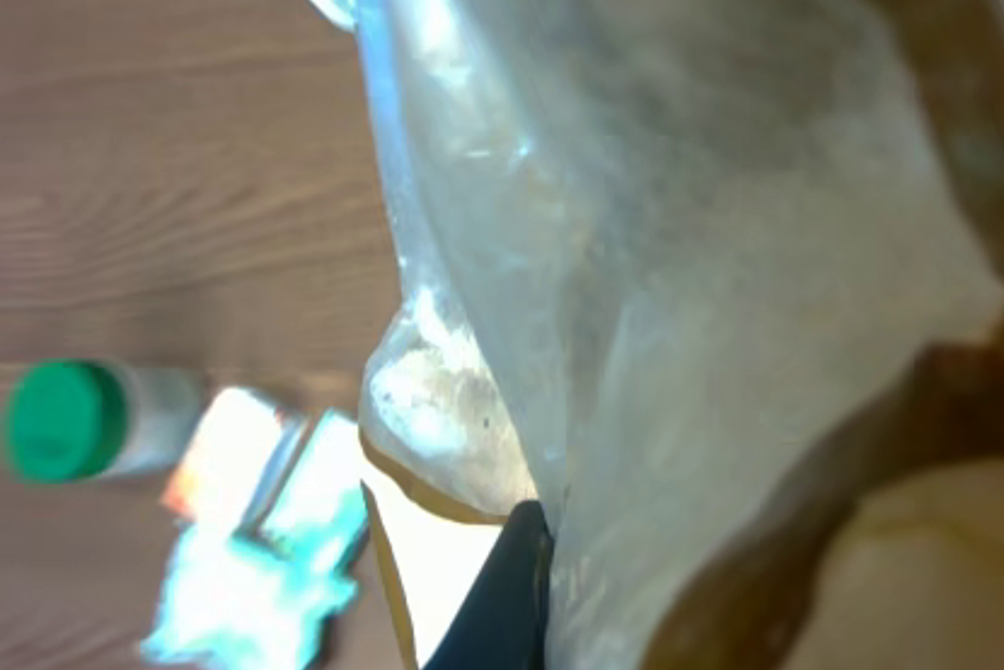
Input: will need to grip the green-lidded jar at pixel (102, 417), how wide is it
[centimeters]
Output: about 6.2 centimeters
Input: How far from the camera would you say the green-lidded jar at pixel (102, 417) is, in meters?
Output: about 0.418 meters
